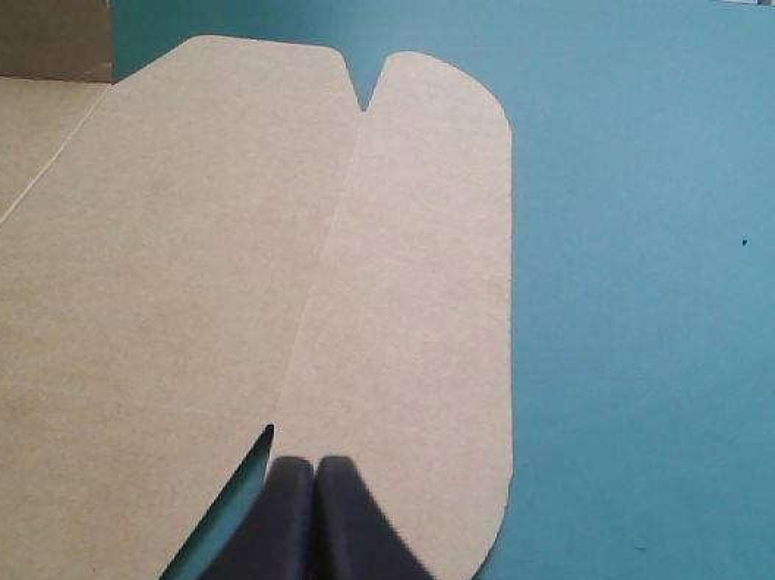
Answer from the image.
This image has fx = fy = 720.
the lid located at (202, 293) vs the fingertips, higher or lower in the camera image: higher
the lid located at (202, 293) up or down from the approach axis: down
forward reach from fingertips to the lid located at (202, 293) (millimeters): 245
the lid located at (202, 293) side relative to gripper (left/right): left
